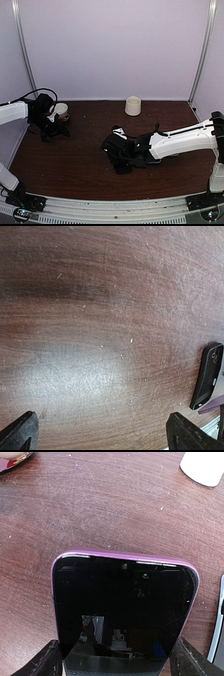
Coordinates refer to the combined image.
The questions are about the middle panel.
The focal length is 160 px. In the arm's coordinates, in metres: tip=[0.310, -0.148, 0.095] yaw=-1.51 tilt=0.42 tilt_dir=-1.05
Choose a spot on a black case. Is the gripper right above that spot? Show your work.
Black case: at (207, 376)
Spot straight below the gripper: (72, 370)
Offset right in the image ≈ 0.271 m
Offset up in the image ≈ -0.066 m
Image right, in the arm's axes = (cos(yaw), sin(yaw)) = (cos(-1.51), sin(-1.51)) = (0.061, -0.998)
Image up, in the arm's axes = (-sin(yaw), cos(yaw)) = (0.998, 0.061)
Move = offset right * image right + offset up * image up = 0.271 * (0.061, -0.998) + (-0.066) * (0.998, 0.061) = (-0.049, -0.274) m
Target = tip + move = (0.310, -0.148) + (-0.049, -0.274) = (0.261, -0.422) m
Distance to move = sqrt((-0.049)^2 + (-0.274)^2) = 0.278 m
Lined up (within 0.02 m)? 0.278 >= 0.02, so no
